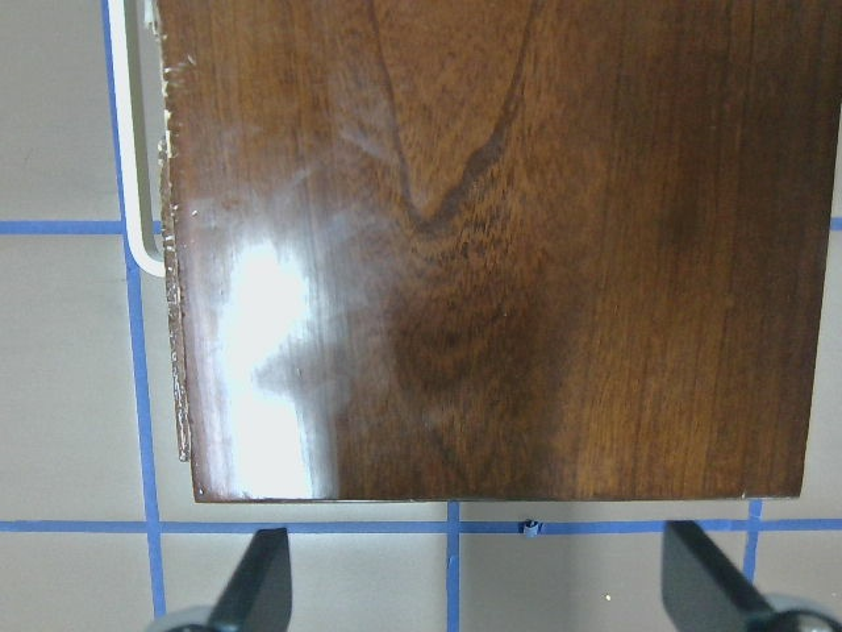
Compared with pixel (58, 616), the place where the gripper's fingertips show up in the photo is higher.
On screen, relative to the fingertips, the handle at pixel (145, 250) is higher.
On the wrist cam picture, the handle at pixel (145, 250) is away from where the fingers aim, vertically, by 2.9 inches up.
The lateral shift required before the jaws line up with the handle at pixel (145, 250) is 5.8 inches left.
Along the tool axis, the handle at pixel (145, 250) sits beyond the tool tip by 5.6 inches.
